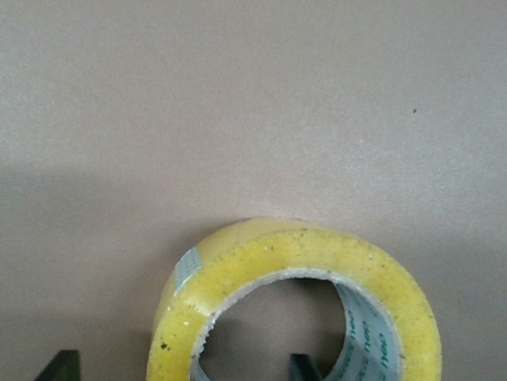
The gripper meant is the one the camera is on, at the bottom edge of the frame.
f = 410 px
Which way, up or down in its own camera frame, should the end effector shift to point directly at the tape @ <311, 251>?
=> Go up.
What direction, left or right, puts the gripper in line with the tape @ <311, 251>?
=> right
